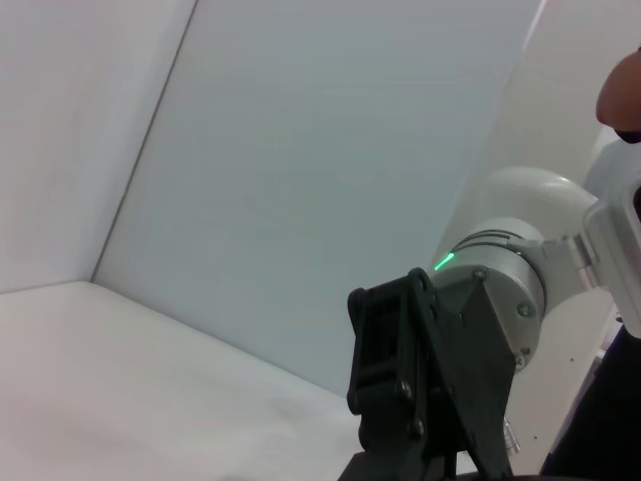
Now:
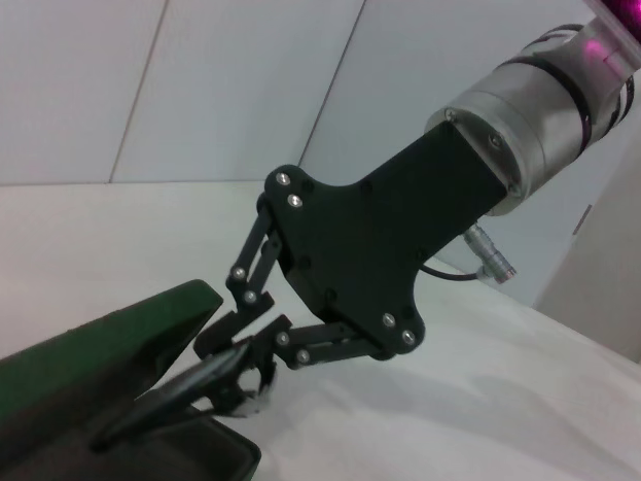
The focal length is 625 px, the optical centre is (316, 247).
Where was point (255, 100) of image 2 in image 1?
[34, 198]
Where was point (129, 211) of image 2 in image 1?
out of view
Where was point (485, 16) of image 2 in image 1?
[295, 106]
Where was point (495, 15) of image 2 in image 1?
[306, 105]
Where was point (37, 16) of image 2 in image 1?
out of view
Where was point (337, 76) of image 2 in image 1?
[141, 164]
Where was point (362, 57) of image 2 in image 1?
[168, 143]
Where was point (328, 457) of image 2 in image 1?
out of view
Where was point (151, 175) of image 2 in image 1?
out of view
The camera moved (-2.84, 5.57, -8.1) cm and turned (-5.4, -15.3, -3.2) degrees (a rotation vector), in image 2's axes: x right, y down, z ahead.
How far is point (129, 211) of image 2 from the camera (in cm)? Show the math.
Match in image 1: out of view, so can't triangulate
Depth by eye ≈ 56.3 cm
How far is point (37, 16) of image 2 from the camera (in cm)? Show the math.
Match in image 1: out of view, so can't triangulate
Depth by eye ≈ 44.3 cm
